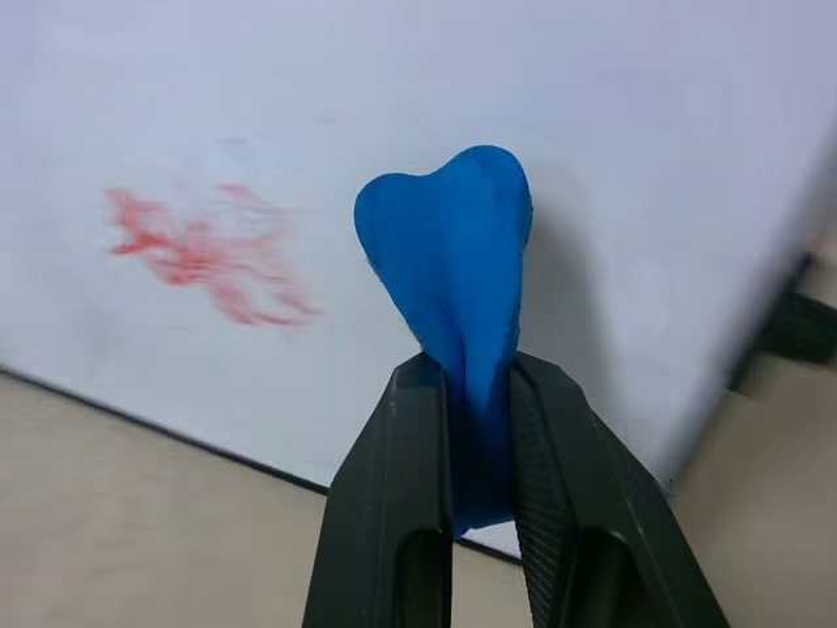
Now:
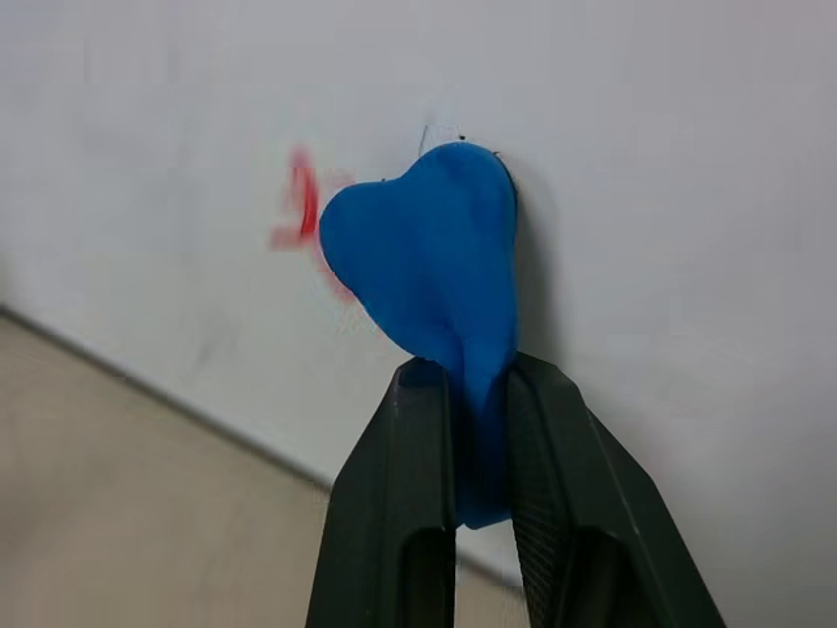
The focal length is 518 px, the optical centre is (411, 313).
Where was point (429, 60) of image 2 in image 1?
[176, 120]
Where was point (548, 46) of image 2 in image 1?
[237, 101]
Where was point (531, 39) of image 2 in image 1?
[227, 98]
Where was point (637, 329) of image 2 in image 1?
[350, 279]
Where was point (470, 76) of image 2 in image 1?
[202, 127]
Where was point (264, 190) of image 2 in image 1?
[97, 228]
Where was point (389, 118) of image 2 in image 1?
[164, 162]
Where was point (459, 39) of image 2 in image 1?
[188, 104]
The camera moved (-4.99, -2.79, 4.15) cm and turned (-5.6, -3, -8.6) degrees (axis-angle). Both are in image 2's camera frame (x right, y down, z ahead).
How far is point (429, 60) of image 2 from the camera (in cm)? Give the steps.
Same point in image 1: (176, 120)
Lens distortion: small
Without the rotation = (176, 120) rotated by (5.6, 3, 8.6) degrees = (234, 33)
Disparity in x = 234 - 429 = -195 px
Pixels from centre = 234 - 411 = -177 px
Depth = (focal length * move right - pixels from centre * move ahead) / disparity = (518 * (-4.99) - (-177) * 4.15) / (-195) = (-2584.82 - (-734.55)) / (-195) = -1850.27 / (-195) = 9.5 cm
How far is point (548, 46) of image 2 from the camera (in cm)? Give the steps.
Same point in image 1: (237, 101)
Lens distortion: small
Without the rotation = (237, 101) rotated by (5.6, 3, 8.6) degrees = (297, 20)
Disparity in x = 297 - 548 = -251 px
Pixels from centre = 297 - 411 = -114 px
Depth = (focal length * move right - pixels from centre * move ahead) / disparity = (518 * (-4.99) - (-114) * 4.15) / (-251) = (-2584.82 - (-473.1)) / (-251) = -2111.72 / (-251) = 8.4 cm
